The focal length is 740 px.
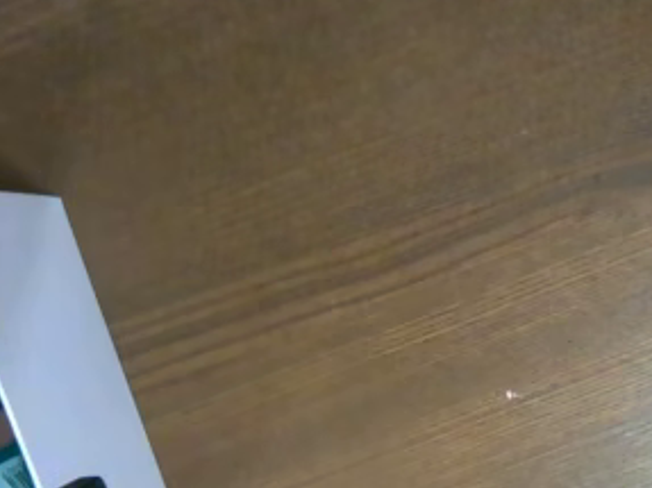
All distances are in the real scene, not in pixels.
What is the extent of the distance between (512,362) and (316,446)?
0.102 metres

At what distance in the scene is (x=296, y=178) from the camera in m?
0.357

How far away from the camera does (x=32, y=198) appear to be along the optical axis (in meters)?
0.352

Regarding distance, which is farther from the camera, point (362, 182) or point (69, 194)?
point (69, 194)

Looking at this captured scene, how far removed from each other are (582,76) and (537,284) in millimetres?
102

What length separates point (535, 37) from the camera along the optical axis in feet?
1.107

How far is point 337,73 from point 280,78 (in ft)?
0.088

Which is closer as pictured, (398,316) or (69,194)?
(398,316)

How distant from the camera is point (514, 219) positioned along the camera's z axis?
34.1cm

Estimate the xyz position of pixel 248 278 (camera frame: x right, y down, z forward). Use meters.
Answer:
(-0.034, 0.016, 0.362)

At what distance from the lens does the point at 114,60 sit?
0.371 metres

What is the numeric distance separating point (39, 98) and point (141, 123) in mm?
49

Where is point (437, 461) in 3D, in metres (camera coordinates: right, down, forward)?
(0.054, 0.105, 0.349)

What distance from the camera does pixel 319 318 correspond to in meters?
0.357

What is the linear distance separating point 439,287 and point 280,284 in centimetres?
7.5

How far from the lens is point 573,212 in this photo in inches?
13.24

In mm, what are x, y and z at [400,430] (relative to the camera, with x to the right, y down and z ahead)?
(37, 89, 352)

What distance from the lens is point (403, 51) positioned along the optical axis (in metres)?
0.348

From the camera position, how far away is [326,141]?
0.355 m

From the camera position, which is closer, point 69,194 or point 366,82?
point 366,82

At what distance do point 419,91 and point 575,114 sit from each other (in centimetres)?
7.5
